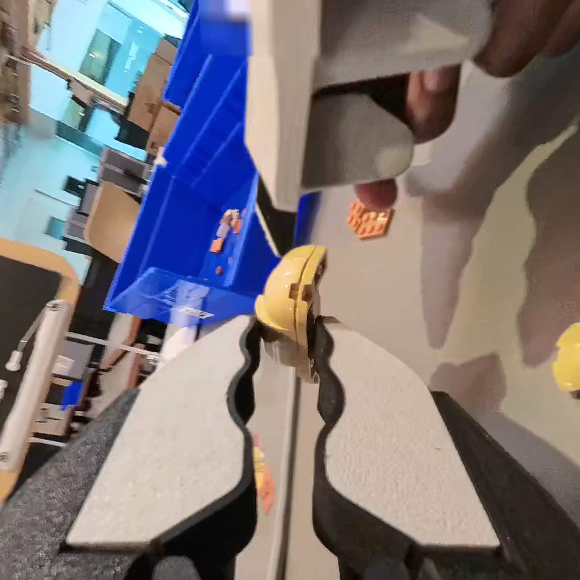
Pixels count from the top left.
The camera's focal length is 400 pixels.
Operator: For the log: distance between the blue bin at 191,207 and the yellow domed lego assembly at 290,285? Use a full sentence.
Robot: A string stretched from the blue bin at 191,207 to the yellow domed lego assembly at 290,285 would measure 49.2 centimetres.
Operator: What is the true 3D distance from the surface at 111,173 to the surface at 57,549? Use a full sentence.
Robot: Measured point to point, the surface at 111,173 and the surface at 57,549 are 318.8 centimetres apart.
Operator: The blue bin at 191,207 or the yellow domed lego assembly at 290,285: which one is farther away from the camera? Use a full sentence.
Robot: Between the blue bin at 191,207 and the yellow domed lego assembly at 290,285, the more distant from the lens is the blue bin.
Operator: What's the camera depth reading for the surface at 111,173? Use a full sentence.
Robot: Along the camera's viewing axis, the surface at 111,173 is 290.8 centimetres out.
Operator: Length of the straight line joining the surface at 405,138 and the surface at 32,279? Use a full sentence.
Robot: As the crow flies, the surface at 405,138 to the surface at 32,279 is 52.7 centimetres.
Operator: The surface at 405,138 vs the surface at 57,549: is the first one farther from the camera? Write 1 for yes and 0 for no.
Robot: 1
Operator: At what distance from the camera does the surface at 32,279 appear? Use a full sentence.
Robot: The surface at 32,279 is at a depth of 53.2 centimetres.
